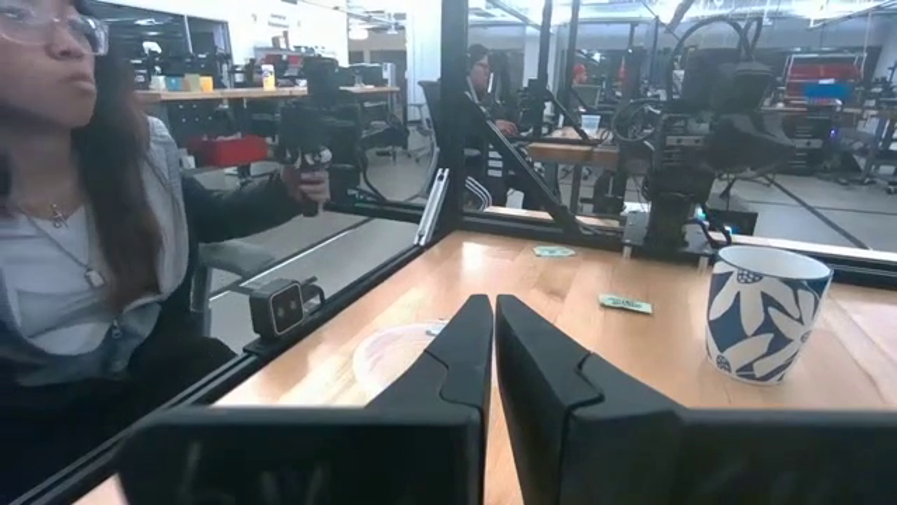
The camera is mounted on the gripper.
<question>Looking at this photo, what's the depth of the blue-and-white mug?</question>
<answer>Looking through the camera, the blue-and-white mug is about 0.363 meters away.</answer>
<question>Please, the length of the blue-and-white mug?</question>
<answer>The overall length of the blue-and-white mug works out to 0.127 meters.</answer>
